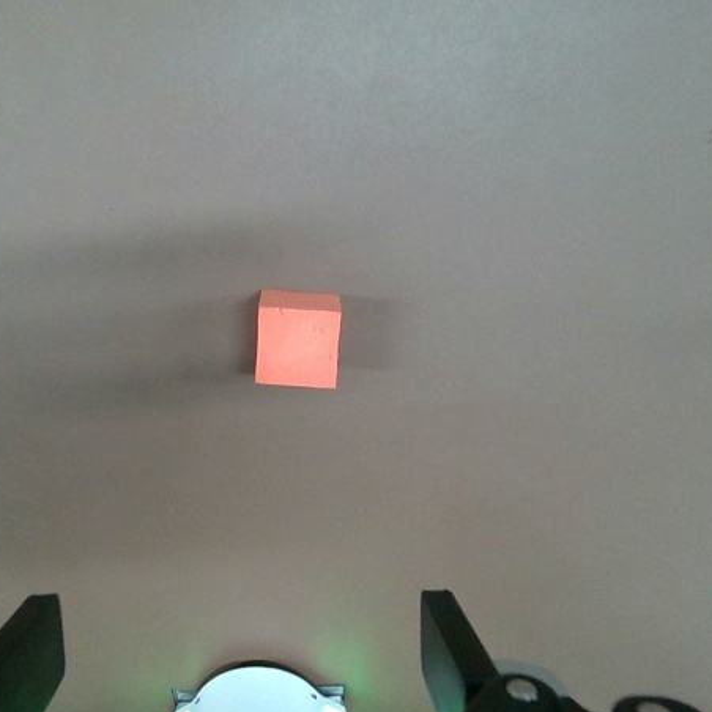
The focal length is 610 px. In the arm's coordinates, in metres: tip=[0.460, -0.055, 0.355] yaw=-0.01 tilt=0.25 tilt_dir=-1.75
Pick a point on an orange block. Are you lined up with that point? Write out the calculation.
Orange block: pixel (298, 322)
Going straight down, the gripper lands at: (281, 314)
Offset right in the image ≈ 0.012 m
Offset up in the image ≈ -0.006 m
Image right, in the arm's axes = (cos(yaw), sin(yaw)) = (cos(-0.01), sin(-0.01)) = (1.000, -0.010)
Image up, in the arm's axes = (-sin(yaw), cos(yaw)) = (0.010, 1.000)
Move = offset right × image right + offset up × image up = 0.012 × (1.000, -0.010) + (-0.006) × (0.010, 1.000) = (0.012, -0.006) m
Goal = tip + move = (0.460, -0.055) + (0.012, -0.006) = (0.472, -0.061) m
Distance to move = √(0.012² + (-0.006)²) = 0.013 m
Lined up (within 0.02 m)? 0.013 < 0.02, so yes
